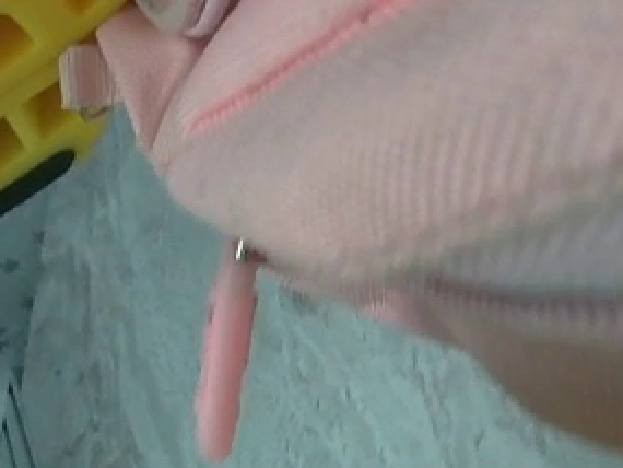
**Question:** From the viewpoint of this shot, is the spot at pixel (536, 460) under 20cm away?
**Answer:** Yes.

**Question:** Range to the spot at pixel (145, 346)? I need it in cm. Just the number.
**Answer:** 32.7

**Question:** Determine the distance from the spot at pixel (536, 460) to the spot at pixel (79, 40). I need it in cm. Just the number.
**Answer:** 9.8

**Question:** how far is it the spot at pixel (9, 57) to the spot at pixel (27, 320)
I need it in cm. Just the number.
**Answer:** 55.3

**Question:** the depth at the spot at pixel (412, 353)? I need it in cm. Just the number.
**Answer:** 16.3

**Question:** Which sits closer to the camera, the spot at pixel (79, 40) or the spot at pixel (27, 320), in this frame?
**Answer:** spot at pixel (79, 40)

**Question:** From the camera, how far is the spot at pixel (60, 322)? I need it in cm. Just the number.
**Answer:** 49.0

